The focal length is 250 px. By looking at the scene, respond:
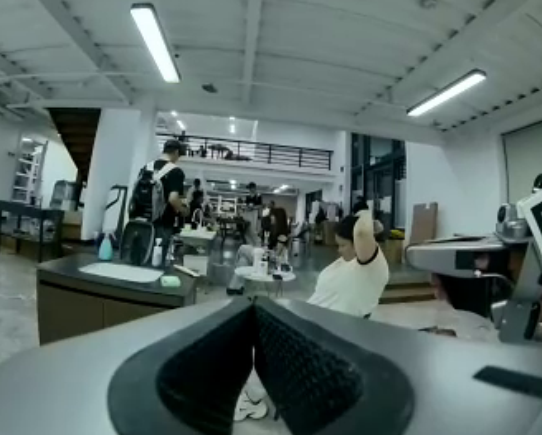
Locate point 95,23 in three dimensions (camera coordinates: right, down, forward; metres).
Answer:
(-1.787, -1.913, 1.707)

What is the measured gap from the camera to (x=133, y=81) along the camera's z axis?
300.9cm

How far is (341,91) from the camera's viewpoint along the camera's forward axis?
3099 millimetres

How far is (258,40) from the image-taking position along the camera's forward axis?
6.929ft

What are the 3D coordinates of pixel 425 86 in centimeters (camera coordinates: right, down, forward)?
(199.9, -157.4, 264.6)

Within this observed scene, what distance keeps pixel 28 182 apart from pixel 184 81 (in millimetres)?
4145

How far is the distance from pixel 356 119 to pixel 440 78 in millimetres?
1532

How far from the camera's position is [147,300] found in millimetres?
1044

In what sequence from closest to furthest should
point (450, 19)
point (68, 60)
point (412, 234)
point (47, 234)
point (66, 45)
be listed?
point (450, 19) < point (66, 45) < point (68, 60) < point (47, 234) < point (412, 234)

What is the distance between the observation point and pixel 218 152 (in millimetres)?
5209

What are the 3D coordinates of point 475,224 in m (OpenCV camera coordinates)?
(3.338, 0.218, 3.568)

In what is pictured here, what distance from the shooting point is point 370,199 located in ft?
18.544

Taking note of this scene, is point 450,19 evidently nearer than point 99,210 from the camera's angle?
Yes

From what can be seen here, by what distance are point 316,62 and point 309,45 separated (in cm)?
32.4

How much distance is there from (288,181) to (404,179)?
8.431 feet

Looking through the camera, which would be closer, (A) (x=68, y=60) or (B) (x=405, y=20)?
(B) (x=405, y=20)

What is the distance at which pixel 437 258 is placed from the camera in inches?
8.68

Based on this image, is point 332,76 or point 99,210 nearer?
point 332,76

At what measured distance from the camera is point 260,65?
2589mm

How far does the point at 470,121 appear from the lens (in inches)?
138.09

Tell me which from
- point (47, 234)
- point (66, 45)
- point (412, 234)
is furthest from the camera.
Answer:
point (412, 234)

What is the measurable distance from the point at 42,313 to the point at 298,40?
2.899 meters

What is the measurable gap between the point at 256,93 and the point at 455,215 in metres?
3.977
